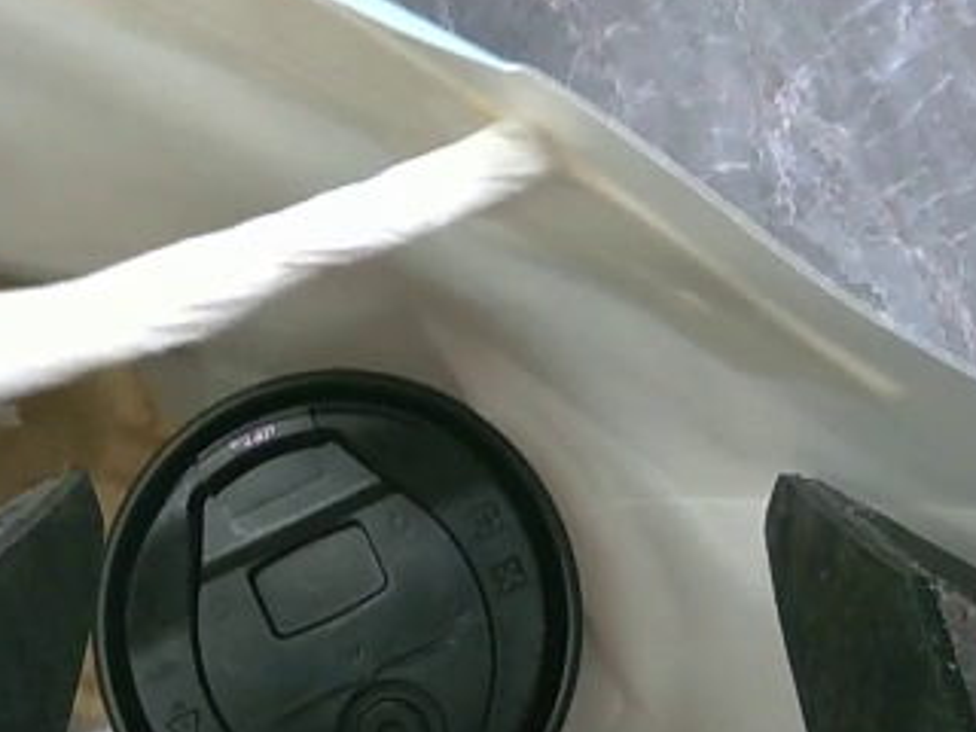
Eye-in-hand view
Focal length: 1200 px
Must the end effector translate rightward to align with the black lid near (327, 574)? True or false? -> False
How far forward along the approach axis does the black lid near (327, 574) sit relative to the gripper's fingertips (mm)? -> 20
